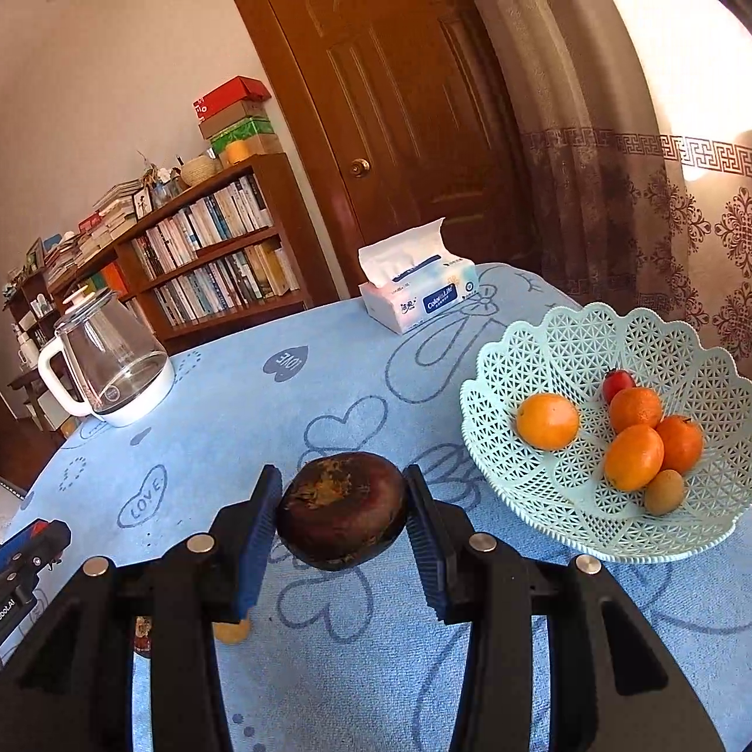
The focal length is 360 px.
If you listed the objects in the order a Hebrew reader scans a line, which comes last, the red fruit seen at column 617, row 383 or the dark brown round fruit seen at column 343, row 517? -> the dark brown round fruit
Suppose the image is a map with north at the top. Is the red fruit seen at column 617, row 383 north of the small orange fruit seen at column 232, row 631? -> yes
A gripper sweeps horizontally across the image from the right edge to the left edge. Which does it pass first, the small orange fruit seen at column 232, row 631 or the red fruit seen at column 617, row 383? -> the red fruit
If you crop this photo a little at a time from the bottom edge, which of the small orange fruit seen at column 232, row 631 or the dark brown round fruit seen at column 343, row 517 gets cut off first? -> the small orange fruit
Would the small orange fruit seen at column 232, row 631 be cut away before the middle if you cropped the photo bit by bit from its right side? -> no
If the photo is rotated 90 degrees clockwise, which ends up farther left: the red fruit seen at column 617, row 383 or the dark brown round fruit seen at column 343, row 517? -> the dark brown round fruit
